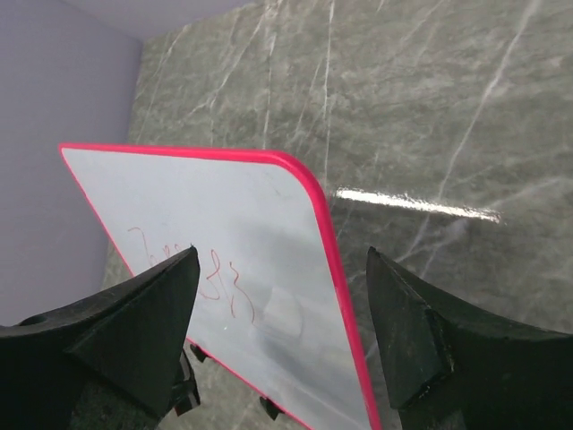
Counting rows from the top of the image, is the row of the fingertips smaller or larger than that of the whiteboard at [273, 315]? smaller
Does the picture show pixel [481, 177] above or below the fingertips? above
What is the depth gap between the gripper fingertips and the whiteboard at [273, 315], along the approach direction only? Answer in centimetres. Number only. 2.7
